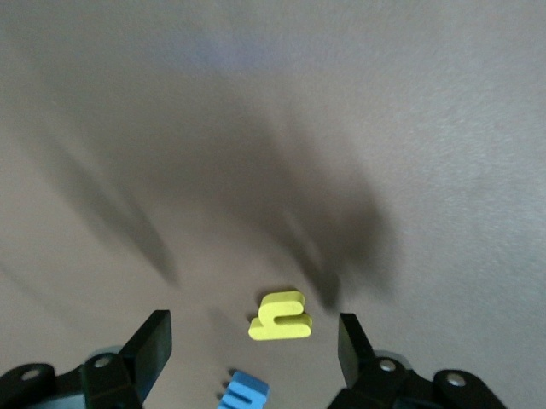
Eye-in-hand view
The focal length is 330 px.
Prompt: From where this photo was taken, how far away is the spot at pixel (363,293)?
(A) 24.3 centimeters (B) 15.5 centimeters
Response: B

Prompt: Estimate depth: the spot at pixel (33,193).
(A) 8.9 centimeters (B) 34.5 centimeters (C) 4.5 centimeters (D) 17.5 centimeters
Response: D

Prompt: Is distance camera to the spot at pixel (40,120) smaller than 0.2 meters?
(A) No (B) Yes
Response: B

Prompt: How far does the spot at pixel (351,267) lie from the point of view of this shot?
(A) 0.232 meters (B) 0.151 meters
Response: B

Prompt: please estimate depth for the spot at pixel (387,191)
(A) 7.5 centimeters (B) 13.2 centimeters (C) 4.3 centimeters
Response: B

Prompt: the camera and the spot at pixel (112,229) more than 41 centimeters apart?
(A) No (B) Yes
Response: A

